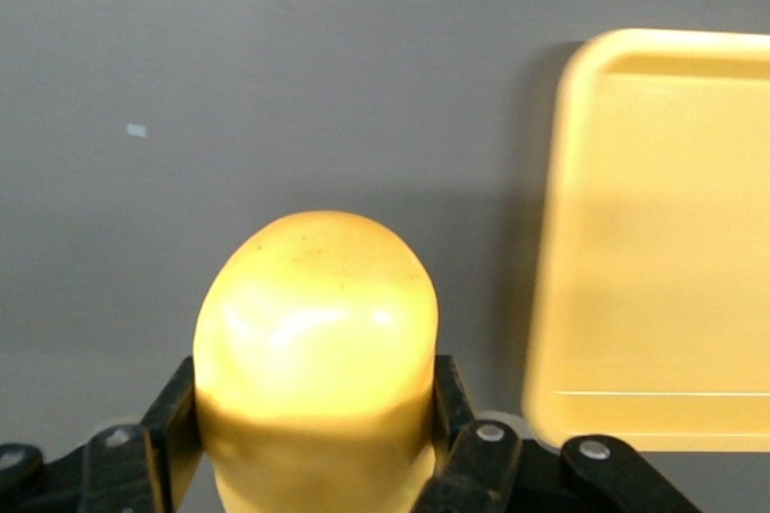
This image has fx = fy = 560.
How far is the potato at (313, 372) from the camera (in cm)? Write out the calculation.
Real size ≈ 6.2 cm
Endpoints: (193, 372), (433, 372)
Size in pixels = 433 - 193 = 240 px
Distance = focal length * real size / size in pixels = 560 * 6.2 / 240 = 14.5 cm
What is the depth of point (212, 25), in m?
0.319
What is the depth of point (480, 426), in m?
0.116
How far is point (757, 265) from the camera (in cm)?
36.4
